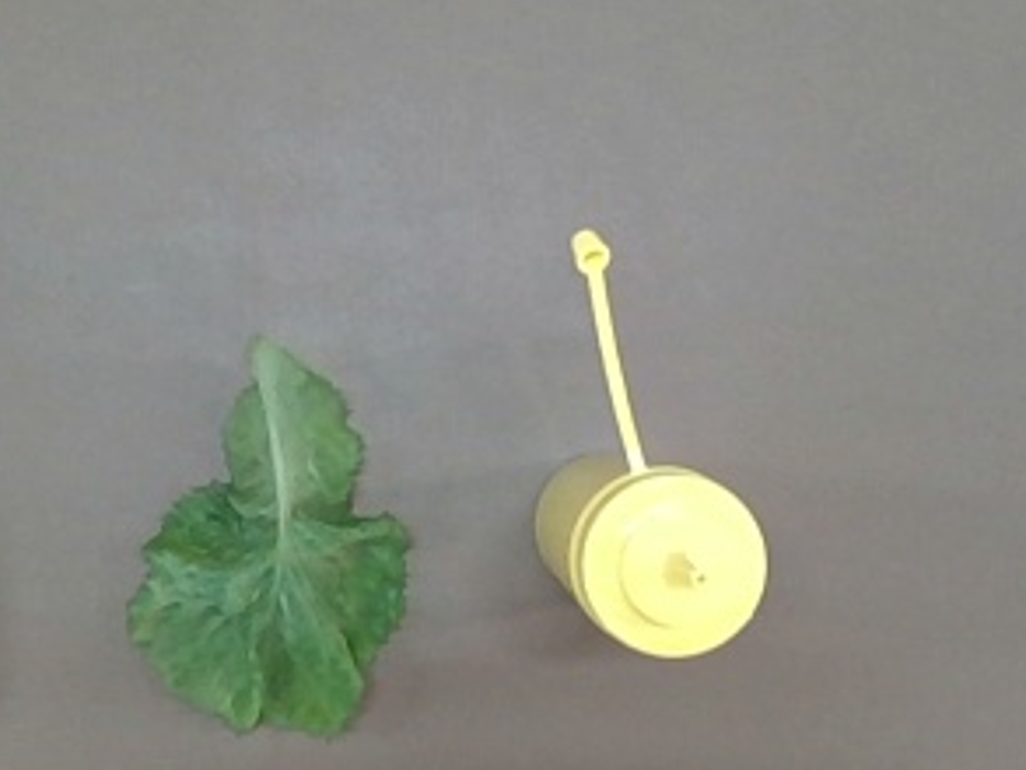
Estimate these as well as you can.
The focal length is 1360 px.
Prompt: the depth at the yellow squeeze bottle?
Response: 17.3 in

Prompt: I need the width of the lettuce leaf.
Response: 4.4 in

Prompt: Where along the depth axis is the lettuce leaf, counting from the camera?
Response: 23.4 in

